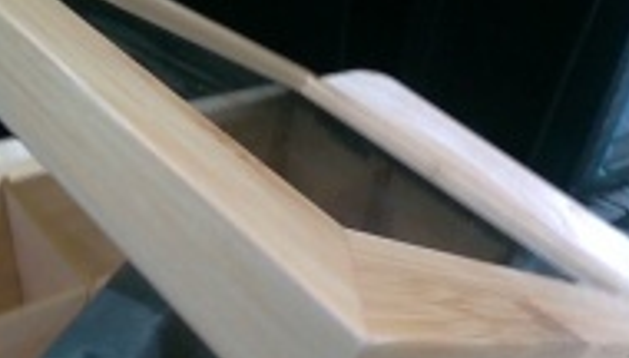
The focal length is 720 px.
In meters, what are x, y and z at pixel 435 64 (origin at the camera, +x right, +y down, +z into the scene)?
(0.255, -0.237, 1.510)

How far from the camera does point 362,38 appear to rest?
1444 millimetres

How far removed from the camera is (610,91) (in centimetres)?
132.9

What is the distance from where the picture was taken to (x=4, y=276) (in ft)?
0.96

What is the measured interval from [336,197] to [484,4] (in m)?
1.15

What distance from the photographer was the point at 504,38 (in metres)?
1.39

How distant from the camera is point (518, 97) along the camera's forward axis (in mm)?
1413

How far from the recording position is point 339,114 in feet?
1.15

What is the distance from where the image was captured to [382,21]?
1.45 m

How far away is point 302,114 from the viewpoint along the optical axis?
362 mm

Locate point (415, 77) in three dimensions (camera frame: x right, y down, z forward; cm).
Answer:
(21.7, -21.3, 153.8)

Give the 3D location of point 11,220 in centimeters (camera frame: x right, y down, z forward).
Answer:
(-11.4, 1.6, 28.4)

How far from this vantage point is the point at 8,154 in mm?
423
